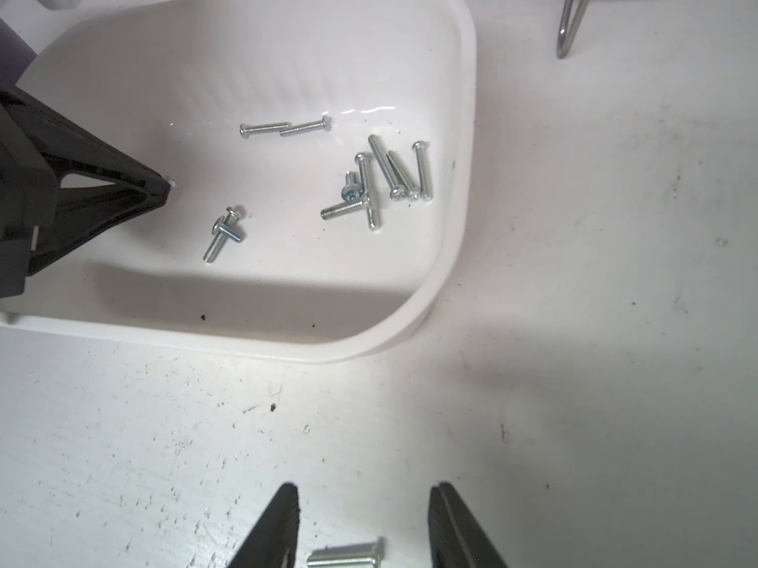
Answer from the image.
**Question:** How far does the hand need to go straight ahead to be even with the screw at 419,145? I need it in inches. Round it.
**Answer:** 6 inches.

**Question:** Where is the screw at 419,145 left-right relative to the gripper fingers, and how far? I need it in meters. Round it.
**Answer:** Right 0.03 meters.

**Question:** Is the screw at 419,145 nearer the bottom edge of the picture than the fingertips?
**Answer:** No.

